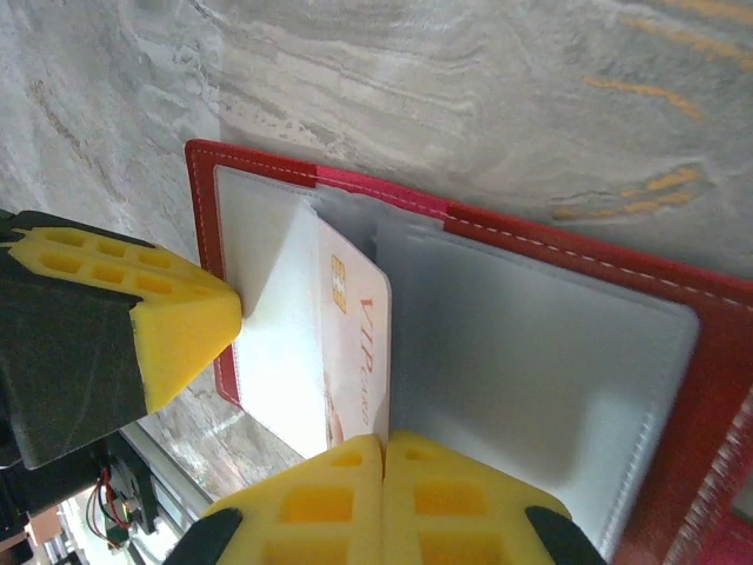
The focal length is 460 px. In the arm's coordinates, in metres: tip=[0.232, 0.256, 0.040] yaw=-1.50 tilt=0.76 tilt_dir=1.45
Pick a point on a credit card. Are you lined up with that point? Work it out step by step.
Credit card: at (354, 340)
Where the gripper would land, going straight down: (452, 406)
Error right in the image ≈ -0.018 m
Error up in the image ≈ 0.017 m
Image right, in the arm's axes = (cos(yaw), sin(yaw)) = (cos(-1.50), sin(-1.50)) = (0.071, -0.997)
Image up, in the arm's axes = (-sin(yaw), cos(yaw)) = (0.997, 0.071)
Move = error right × image right + error up × image up = -0.018 × (0.071, -0.997) + 0.017 × (0.997, 0.071) = (0.016, 0.019) m
Goal = tip + move = (0.232, 0.256) + (0.016, 0.019) = (0.248, 0.275) m
Length of the move = √(0.016² + 0.019²) = 0.025 m
Lined up (within 0.02 m)? 0.025 ≥ 0.02, so no
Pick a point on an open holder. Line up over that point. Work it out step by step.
Open holder: at (706, 389)
Where the gripper would land, going straight down: (452, 406)
Error right in the image ≈ 0.048 m
Error up in the image ≈ 0.024 m
Image right, in the arm's axes = (cos(yaw), sin(yaw)) = (cos(-1.50), sin(-1.50)) = (0.071, -0.997)
Image up, in the arm's axes = (-sin(yaw), cos(yaw)) = (0.997, 0.071)
Move = error right × image right + error up × image up = 0.048 × (0.071, -0.997) + 0.024 × (0.997, 0.071) = (0.027, -0.046) m
Goal = tip + move = (0.232, 0.256) + (0.027, -0.046) = (0.259, 0.210) m
Length of the move = √(0.027² + (-0.046)²) = 0.053 m
Already lined up (within 0.02 m)? 0.053 ≥ 0.02, so no
